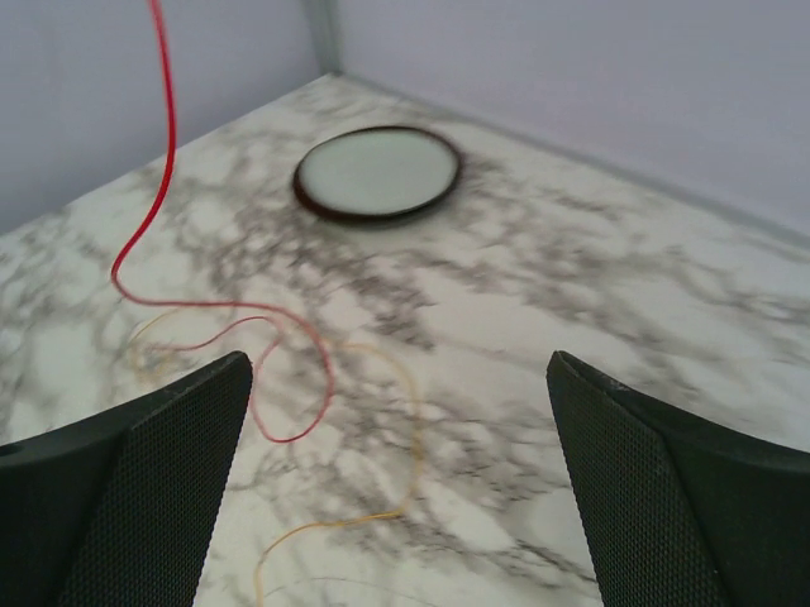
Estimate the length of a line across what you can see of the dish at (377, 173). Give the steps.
True size ≈ 20.1 cm
Edge pixels: (291, 179), (463, 169)
Size in the image = √((463 − 291)² + (179 − 169)²) = 172 px
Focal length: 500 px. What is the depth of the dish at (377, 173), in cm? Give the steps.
Distance = focal length × true size ÷ size in the image = 500 × 20.1 ÷ 172 = 58.4 cm
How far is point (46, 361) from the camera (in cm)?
46.8
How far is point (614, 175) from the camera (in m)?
0.579
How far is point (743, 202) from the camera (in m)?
0.517
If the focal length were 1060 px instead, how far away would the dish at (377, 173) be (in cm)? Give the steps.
Distance = focal length × true size ÷ size in the image = 1060 × 20.1 ÷ 172 = 123.9 cm
